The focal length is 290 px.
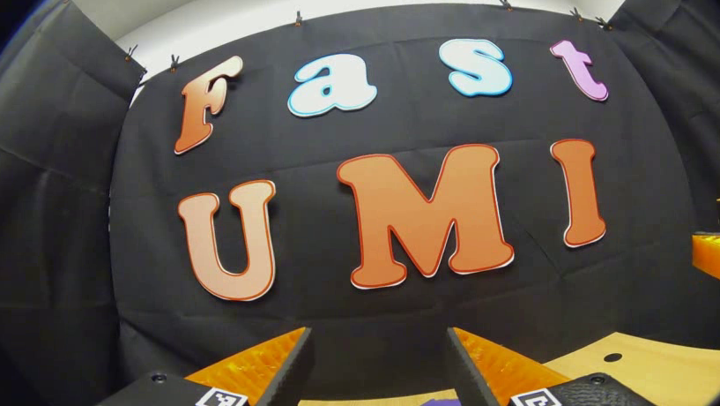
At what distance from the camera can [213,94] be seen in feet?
2.41

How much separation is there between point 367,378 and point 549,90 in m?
1.04

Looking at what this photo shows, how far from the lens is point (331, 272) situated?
617 millimetres

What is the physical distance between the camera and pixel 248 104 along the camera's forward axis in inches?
28.17

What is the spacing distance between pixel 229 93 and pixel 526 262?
96.3cm

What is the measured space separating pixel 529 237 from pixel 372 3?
1001 millimetres

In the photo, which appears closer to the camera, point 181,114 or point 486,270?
point 486,270

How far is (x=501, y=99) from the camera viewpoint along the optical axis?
2.105ft

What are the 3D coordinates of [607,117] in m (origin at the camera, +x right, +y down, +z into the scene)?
(0.786, -0.323, 0.599)

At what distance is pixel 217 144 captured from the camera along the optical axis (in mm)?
701

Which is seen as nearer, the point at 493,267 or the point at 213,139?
the point at 493,267

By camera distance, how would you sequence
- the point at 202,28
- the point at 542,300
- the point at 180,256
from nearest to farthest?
the point at 542,300 < the point at 180,256 < the point at 202,28

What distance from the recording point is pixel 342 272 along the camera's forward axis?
61.6 cm

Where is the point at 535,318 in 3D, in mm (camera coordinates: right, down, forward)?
(434, 325, 547)

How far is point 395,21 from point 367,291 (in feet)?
2.95

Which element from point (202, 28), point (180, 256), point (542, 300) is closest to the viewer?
point (542, 300)

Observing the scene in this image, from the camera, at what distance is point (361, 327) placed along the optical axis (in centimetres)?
59.8

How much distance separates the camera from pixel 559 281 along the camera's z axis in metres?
0.55

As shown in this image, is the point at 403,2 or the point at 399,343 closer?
the point at 399,343

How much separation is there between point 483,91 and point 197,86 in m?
0.88

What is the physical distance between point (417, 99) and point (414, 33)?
29.4cm

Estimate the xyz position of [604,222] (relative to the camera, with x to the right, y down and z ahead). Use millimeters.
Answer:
(662, 56, 551)

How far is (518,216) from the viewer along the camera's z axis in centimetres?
58.5
